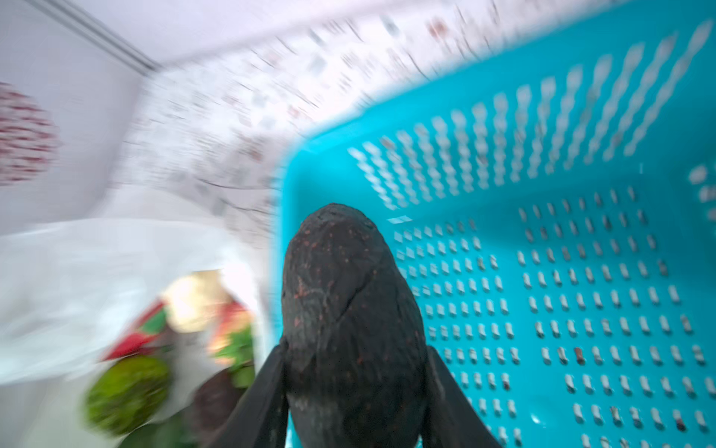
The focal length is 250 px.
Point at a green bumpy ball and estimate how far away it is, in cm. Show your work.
Pixel: (128, 394)
Edges: (105, 372), (151, 415)
Apparent span = √((151 - 105)² + (415 - 372)²) = 63 px
Real span ≈ 6.8 cm
Depth = focal length × real span / apparent span = 250 × 6.8 / 63 = 27.0 cm
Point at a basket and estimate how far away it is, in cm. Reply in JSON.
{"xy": [530, 176], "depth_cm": 17.7}
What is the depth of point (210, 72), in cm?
43.7
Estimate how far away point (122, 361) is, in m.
0.28
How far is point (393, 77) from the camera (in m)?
0.27
